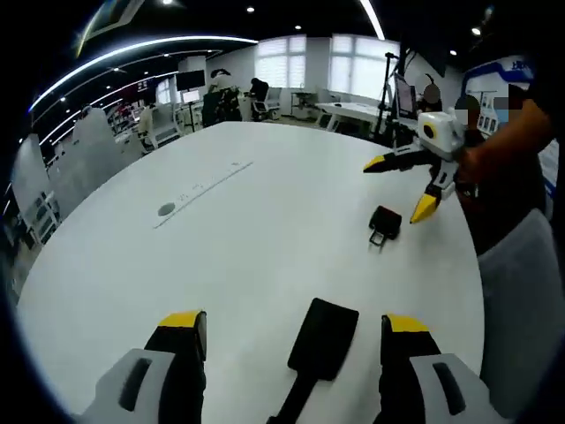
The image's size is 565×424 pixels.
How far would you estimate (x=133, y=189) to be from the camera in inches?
15.75

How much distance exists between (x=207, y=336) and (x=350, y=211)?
0.958 feet

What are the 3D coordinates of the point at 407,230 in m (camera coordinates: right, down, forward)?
(0.206, 0.008, 0.288)

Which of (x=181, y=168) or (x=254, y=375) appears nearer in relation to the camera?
(x=254, y=375)

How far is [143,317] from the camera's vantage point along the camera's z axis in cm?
16.2

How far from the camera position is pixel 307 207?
0.329m

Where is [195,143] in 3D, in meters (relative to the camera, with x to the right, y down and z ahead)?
(-0.412, -0.356, 0.669)

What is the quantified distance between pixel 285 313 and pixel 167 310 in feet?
0.486

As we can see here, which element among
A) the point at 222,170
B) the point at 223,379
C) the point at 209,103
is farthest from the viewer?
the point at 209,103

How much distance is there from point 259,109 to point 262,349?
14.034 ft

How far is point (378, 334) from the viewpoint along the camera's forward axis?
6.54 inches

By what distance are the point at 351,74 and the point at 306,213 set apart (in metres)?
4.463

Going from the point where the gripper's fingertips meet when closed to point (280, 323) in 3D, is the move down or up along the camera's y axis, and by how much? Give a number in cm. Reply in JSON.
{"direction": "down", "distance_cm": 4.5}

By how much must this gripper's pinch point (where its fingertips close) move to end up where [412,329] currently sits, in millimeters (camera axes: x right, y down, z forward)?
(59, -5, -44)

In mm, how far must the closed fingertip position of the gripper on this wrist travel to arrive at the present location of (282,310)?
85

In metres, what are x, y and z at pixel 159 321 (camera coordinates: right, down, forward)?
(-0.162, 0.115, 0.164)

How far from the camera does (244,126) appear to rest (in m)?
0.844

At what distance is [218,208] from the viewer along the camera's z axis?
1.067 feet

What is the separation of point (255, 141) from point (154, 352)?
680 millimetres

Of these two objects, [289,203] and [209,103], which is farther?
[209,103]

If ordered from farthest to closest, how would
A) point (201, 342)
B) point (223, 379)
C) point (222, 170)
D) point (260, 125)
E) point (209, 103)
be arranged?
point (209, 103), point (260, 125), point (222, 170), point (223, 379), point (201, 342)

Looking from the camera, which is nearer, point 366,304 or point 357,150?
point 366,304

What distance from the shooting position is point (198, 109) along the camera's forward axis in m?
2.972

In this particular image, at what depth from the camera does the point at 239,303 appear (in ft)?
0.643

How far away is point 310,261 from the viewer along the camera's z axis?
243 millimetres

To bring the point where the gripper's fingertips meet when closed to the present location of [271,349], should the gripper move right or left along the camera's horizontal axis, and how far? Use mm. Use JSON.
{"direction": "left", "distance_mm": 24}

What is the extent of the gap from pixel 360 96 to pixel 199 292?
176.90 inches
